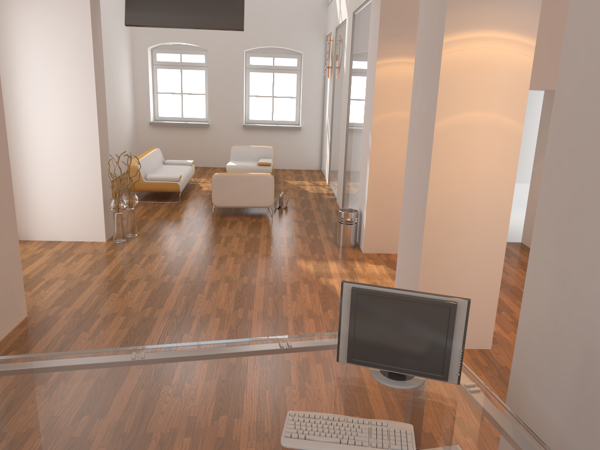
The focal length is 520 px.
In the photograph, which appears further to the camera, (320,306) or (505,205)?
(320,306)

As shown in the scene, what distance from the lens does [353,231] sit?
646 centimetres

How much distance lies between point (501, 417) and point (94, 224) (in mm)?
5480

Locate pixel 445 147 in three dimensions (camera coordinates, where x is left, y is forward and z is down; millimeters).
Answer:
(-1022, 3647, -541)

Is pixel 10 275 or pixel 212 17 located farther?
pixel 212 17

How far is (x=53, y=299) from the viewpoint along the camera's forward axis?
471 cm

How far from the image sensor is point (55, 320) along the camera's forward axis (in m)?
4.30

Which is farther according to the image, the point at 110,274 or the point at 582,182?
the point at 110,274

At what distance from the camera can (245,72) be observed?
12.0 metres

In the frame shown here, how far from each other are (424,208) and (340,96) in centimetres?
564

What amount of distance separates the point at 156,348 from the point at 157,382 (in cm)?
29

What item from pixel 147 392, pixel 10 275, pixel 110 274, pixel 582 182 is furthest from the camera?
pixel 110 274

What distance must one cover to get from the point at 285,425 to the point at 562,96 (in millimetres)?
1630

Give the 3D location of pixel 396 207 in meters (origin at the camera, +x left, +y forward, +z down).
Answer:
(-1.15, 6.18, -0.21)

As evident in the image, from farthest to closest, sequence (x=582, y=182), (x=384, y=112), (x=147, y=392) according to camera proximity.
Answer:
(x=384, y=112) → (x=147, y=392) → (x=582, y=182)

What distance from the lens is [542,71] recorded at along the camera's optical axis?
5840 mm

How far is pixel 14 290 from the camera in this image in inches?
163

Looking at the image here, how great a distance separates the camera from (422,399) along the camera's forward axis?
2.10 m

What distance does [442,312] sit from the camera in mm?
2070

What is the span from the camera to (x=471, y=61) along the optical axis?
3502 millimetres

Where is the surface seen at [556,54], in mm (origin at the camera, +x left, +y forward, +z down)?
(-2862, 5801, -1900)

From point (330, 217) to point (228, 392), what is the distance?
19.5 feet

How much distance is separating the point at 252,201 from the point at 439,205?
4.29 meters
